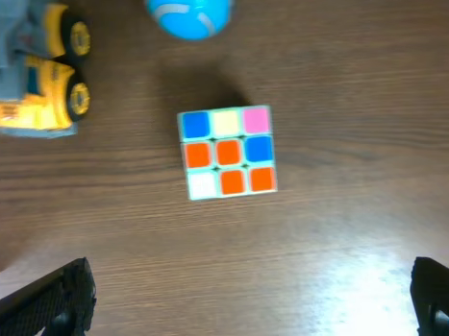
Input: Does the colour cube located at (226, 133) stretch wider than 20 mm? Write 1 for yes and 0 for no.
Output: 1
